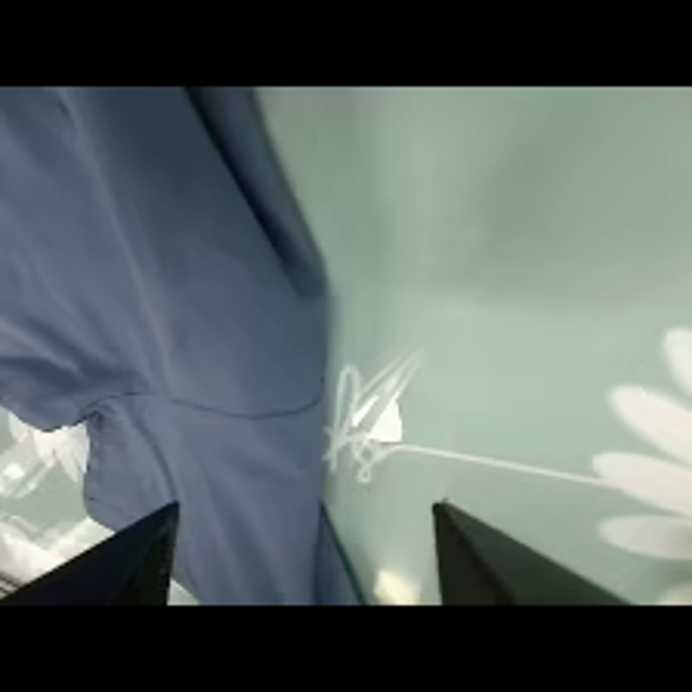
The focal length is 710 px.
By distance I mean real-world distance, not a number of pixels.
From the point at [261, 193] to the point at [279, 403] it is 73 mm.
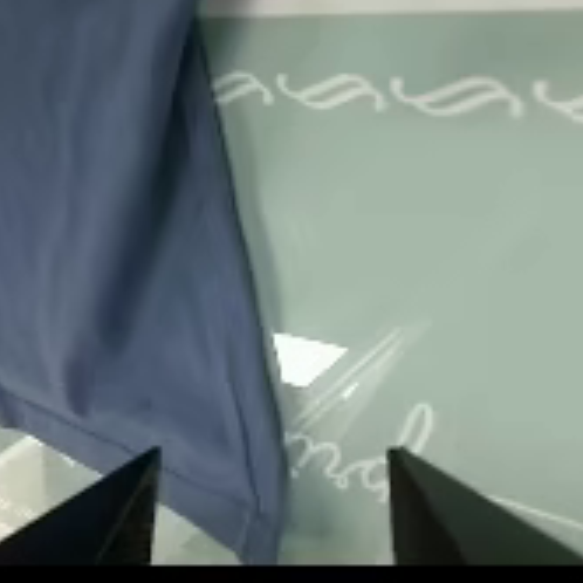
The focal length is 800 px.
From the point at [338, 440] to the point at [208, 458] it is 67 mm.
